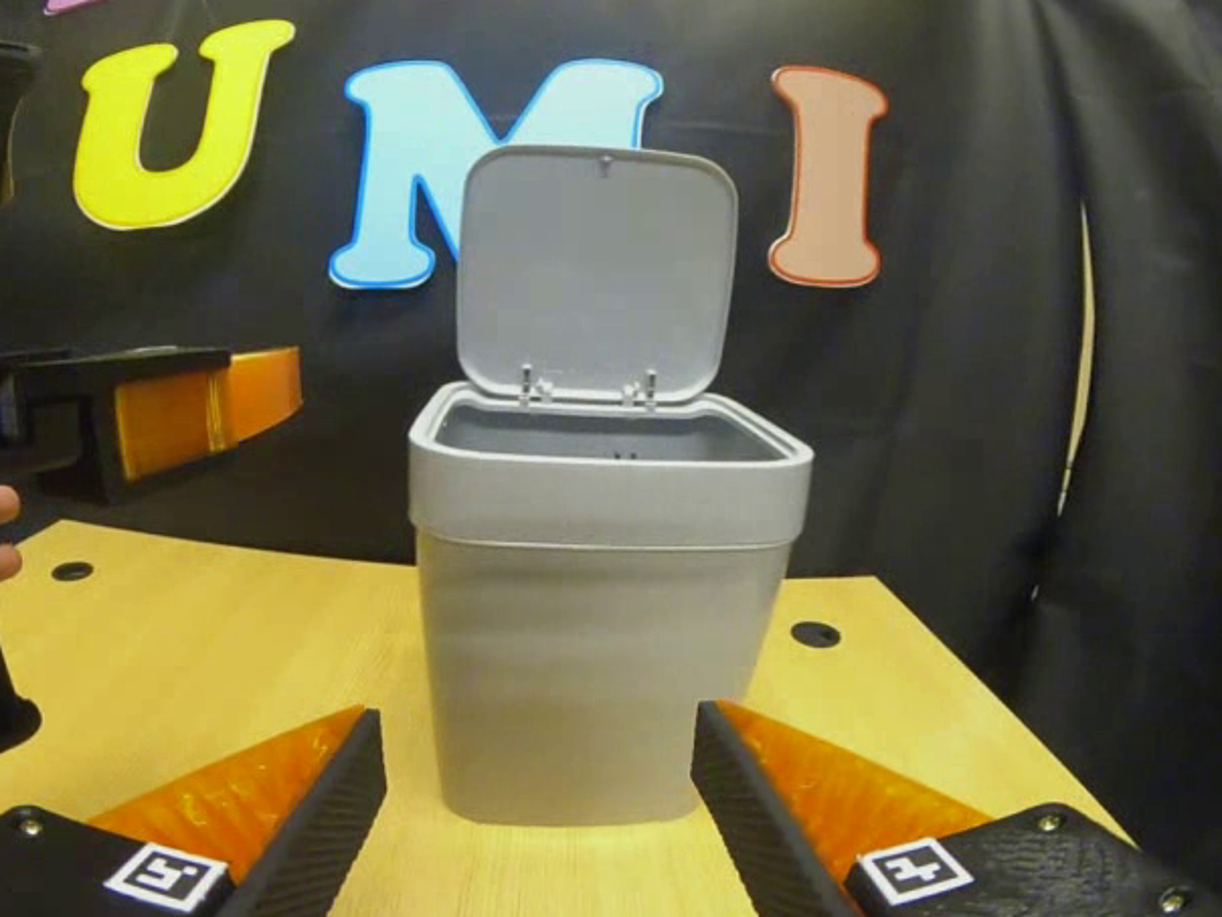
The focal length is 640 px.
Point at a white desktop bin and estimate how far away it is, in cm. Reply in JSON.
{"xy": [605, 486], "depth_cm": 27.4}
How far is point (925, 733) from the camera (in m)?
0.425
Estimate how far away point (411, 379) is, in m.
0.669
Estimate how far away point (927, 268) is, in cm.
65.3
